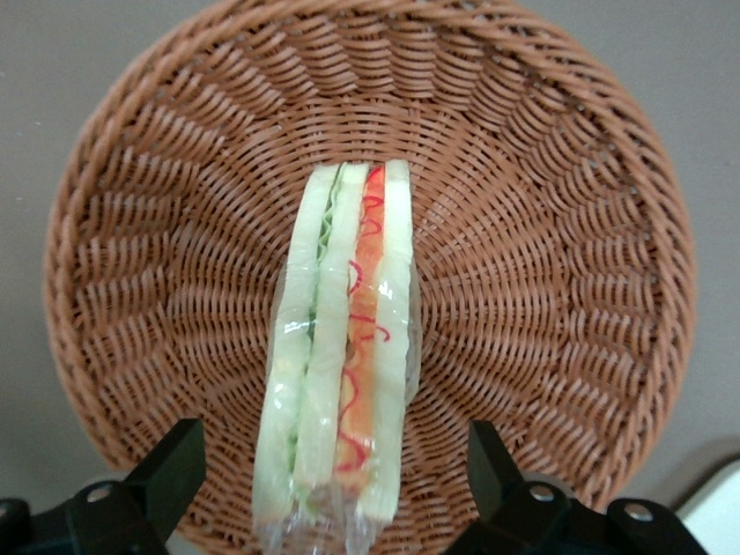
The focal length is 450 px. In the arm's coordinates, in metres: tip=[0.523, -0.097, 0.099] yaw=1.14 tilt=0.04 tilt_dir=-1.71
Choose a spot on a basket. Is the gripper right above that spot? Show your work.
Basket: at (556, 265)
Spot straight below the gripper: (339, 427)
Gap right in the picture ≈ 0.106 m
Gap up in the picture ≈ 0.048 m
Picture right, in the arm's axes = (cos(yaw), sin(yaw)) = (cos(1.14), sin(1.14)) = (0.418, 0.909)
Picture up, in the arm's axes = (-sin(yaw), cos(yaw)) = (-0.909, 0.418)
Move = gap right × picture right + gap up × picture up = 0.106 × (0.418, 0.909) + 0.048 × (-0.909, 0.418) = (0.001, 0.116) m
Goal = tip + move = (0.523, -0.097) + (0.001, 0.116) = (0.524, 0.019) m
Length of the move = √(0.001² + 0.116²) = 0.116 m
Lined up (within 0.02 m)? 0.116 ≥ 0.02, so no
